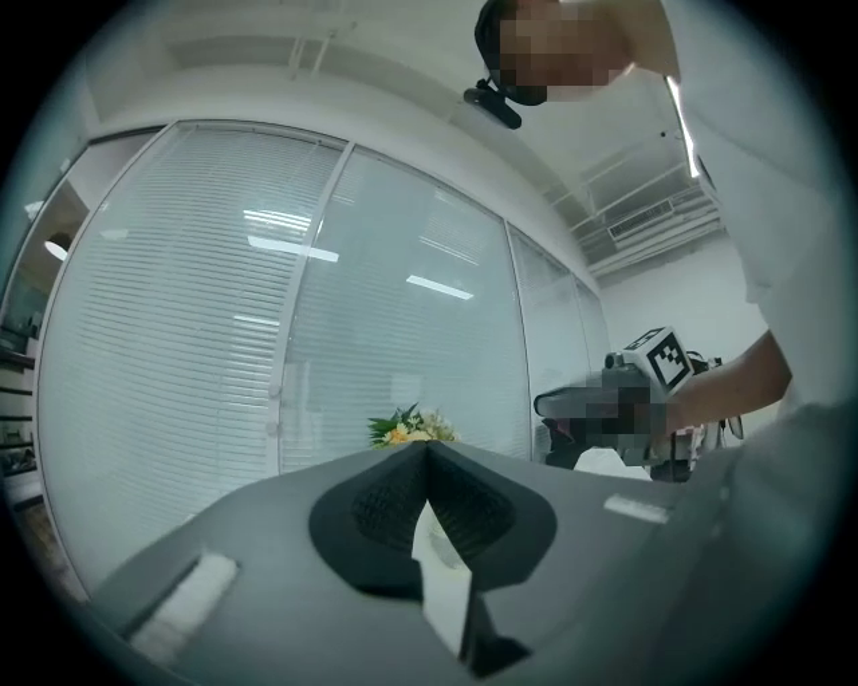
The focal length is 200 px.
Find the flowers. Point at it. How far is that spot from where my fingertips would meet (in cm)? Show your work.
Where the fingertips would meet: at (442, 434), depth ≈ 11.0 cm
Flowers: at (410, 426), depth ≈ 48.1 cm
Ahead = object depth - fingertip depth = 48.1 - 11.0 = 37.1 cm
Right of the fingertips ≈ -5.3 cm
Down from the fingertips ≈ 15.8 cm
Distance = sqrt(ahead^2 + right^2 + down^2) = sqrt(37.1^2 + (-5.3)^2 + 15.8^2) = 40.7 cm
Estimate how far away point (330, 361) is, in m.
0.550
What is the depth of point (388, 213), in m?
0.767
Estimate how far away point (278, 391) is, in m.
0.454
